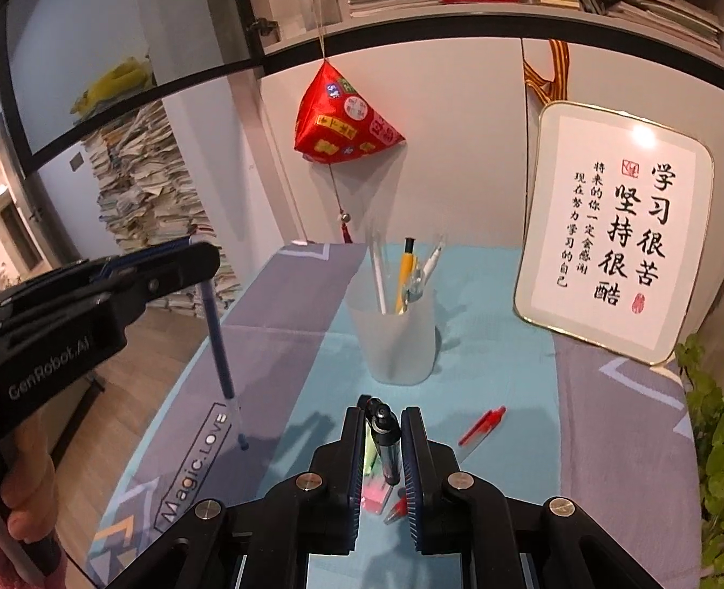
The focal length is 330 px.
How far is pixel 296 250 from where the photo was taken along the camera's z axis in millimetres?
555

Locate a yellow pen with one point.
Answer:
[406, 270]

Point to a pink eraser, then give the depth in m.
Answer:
[376,494], 0.220 m

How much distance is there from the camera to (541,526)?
0.054 m

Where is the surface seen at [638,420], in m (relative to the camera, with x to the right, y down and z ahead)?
(0.252, 0.107, 0.209)

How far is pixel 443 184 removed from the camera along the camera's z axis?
2.035ft

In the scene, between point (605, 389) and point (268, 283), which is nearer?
point (605, 389)

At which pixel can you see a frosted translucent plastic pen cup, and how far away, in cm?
(394, 340), 26.8 cm

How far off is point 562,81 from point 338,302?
1.686ft

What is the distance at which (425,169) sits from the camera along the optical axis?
61.3 centimetres

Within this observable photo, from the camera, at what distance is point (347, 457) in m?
0.088

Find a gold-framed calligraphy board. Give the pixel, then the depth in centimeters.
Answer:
[616, 232], 24.8 centimeters

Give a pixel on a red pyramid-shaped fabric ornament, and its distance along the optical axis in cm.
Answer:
(344, 119), 49.4 cm

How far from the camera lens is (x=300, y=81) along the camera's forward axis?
0.566 metres

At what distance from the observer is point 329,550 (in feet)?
0.205

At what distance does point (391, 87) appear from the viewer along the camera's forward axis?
522 mm

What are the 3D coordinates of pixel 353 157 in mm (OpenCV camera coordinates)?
(-18, -252, 574)

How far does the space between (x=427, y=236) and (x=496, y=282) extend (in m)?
0.342

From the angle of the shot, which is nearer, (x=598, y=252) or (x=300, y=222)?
(x=598, y=252)

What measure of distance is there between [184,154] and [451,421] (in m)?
0.837

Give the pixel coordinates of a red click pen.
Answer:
(484, 425)

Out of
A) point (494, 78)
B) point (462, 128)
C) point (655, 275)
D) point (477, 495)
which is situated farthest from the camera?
point (462, 128)

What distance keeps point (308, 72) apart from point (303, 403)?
0.598 metres
